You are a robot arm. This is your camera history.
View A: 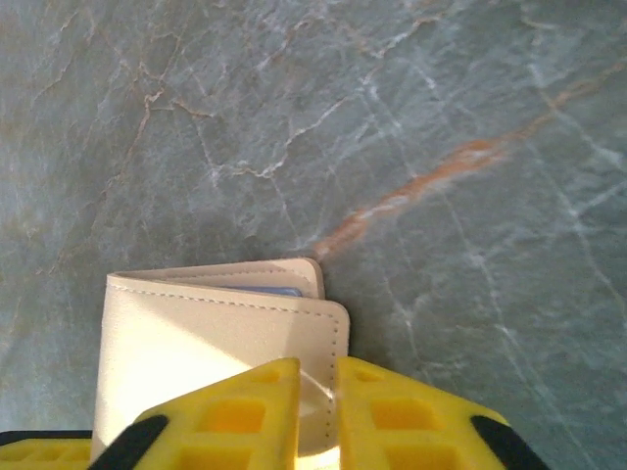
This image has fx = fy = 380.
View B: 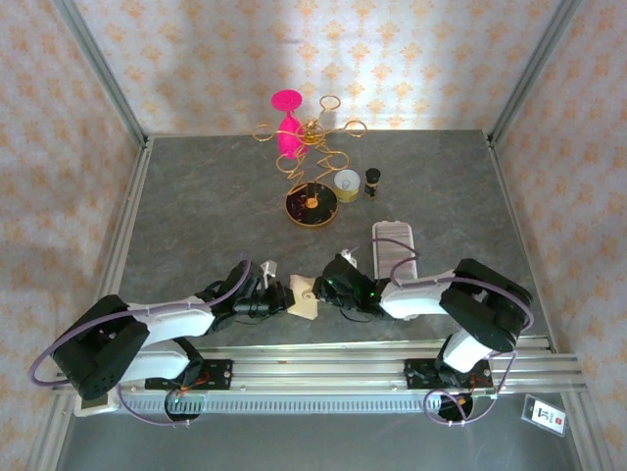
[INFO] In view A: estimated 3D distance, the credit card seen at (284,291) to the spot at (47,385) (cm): 23.5
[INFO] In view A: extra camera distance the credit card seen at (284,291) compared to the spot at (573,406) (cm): 3.7
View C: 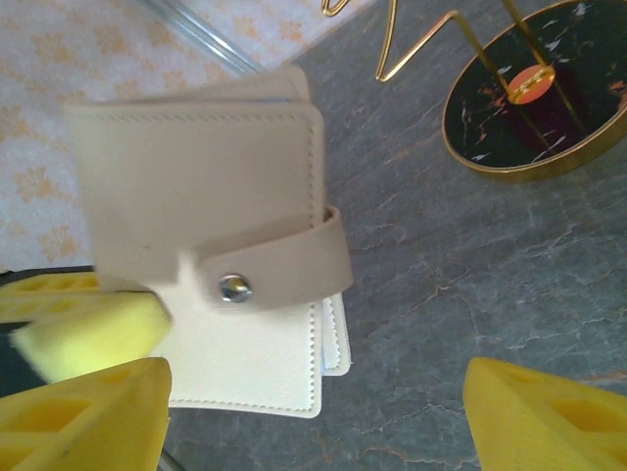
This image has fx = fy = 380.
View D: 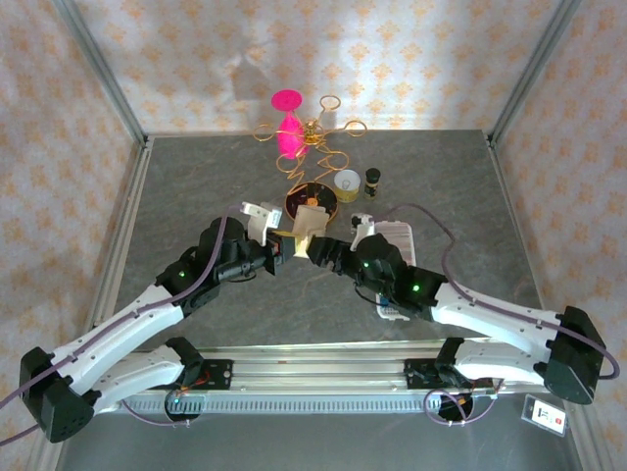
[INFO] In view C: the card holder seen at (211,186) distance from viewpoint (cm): 11.3
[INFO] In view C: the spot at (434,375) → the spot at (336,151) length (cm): 31.3
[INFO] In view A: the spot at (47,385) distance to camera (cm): 24.8
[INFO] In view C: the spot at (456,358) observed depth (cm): 28.2
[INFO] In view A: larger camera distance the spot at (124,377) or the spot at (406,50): spot at (124,377)
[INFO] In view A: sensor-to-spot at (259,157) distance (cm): 11.5
